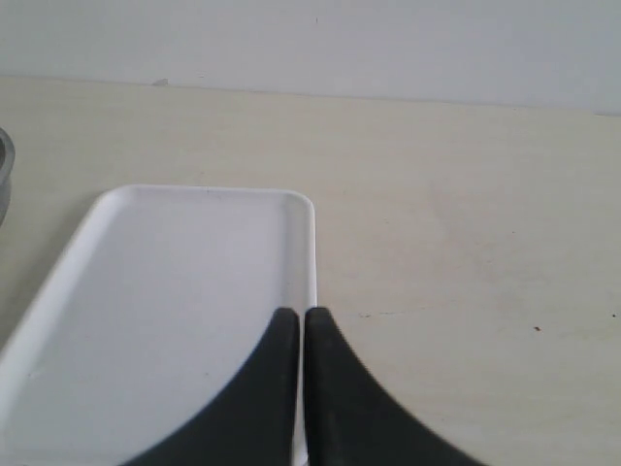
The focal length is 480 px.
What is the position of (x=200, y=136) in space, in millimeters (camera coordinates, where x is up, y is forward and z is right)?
(93, 581, -131)

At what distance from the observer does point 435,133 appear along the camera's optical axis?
0.609 metres

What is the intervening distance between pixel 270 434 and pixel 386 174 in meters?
0.474

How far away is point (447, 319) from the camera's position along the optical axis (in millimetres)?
359

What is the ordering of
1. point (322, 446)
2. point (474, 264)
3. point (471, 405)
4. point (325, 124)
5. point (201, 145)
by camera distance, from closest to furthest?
point (322, 446) < point (471, 405) < point (474, 264) < point (201, 145) < point (325, 124)

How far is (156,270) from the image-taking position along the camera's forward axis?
390mm

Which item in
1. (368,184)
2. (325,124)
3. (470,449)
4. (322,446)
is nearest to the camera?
(322,446)

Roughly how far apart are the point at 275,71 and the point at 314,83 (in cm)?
5.8

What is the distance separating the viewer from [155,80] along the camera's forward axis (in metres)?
0.696

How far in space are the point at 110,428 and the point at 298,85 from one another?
520 millimetres

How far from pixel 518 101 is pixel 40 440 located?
673mm

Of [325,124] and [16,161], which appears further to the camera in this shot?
[325,124]

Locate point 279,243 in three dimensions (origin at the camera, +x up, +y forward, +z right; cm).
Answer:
(-2.6, 42.1, -2.5)

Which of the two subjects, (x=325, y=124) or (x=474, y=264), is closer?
(x=474, y=264)

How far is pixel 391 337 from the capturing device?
0.344 metres

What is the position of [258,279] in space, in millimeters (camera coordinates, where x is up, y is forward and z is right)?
(-53, 386, -40)

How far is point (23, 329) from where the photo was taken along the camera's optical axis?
328 millimetres

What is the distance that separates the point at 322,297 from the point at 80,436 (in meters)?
0.182

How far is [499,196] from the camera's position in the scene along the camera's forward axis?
49.7 centimetres

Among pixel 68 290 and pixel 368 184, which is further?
pixel 368 184

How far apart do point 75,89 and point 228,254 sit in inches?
16.98

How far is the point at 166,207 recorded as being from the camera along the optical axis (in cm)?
45.9

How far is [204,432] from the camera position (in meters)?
0.066
